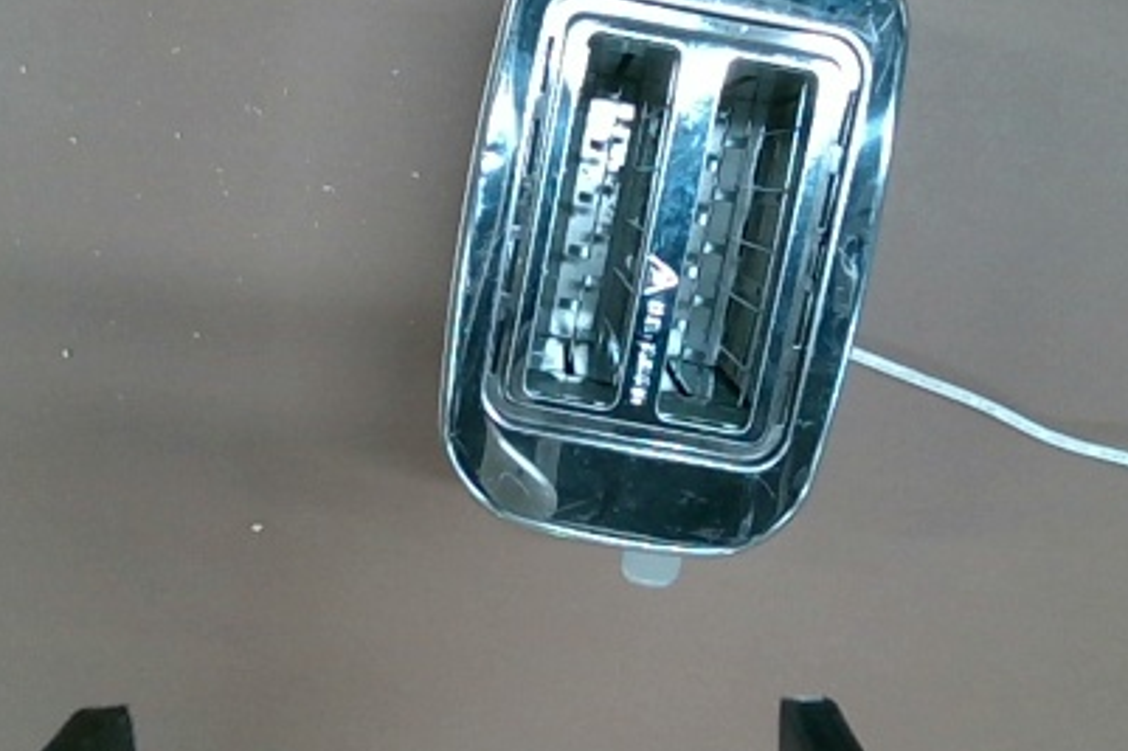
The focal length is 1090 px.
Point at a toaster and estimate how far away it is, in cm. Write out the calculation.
Position in the image: (670, 251)
Edges: (469, 184), (869, 262)
Size in pixels = √((869 − 469)² + (262 − 184)²) = 408 px
Real size ≈ 15.4 cm
Distance from the camera = focal length × real size ÷ size in pixels = 1090 × 15.4 ÷ 408 = 41.1 cm
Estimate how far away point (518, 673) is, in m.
0.624
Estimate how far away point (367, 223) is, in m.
0.591
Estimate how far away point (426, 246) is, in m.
0.592
